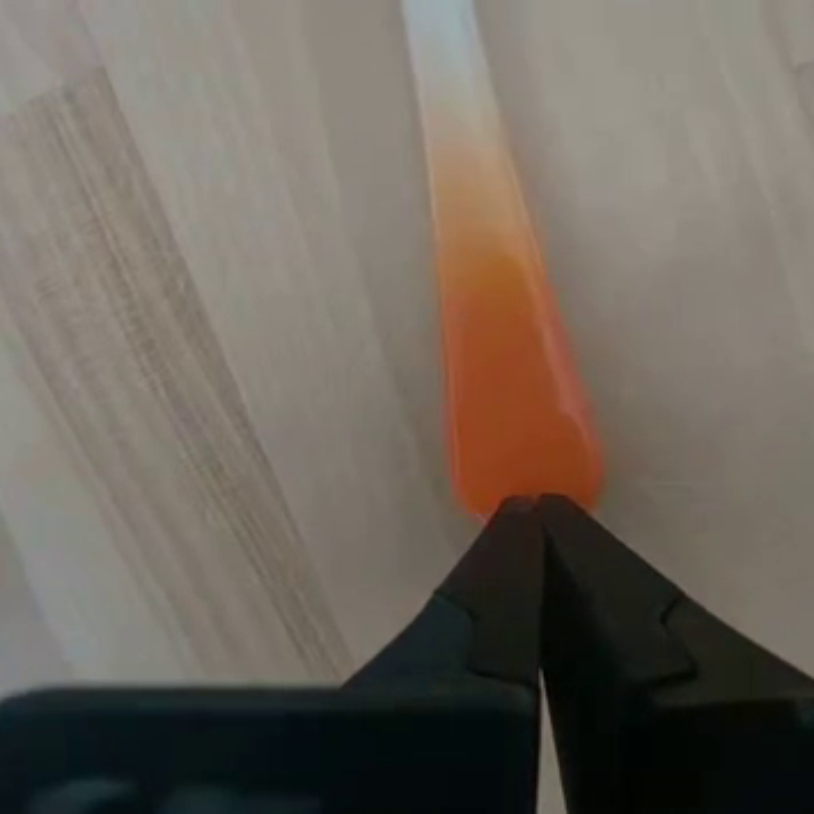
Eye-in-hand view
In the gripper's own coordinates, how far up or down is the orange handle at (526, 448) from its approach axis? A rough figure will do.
16 mm up
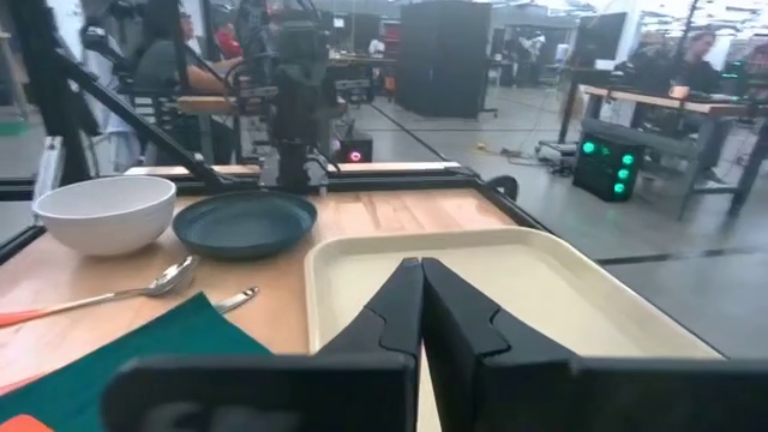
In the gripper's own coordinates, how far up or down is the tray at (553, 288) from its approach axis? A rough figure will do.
191 mm down
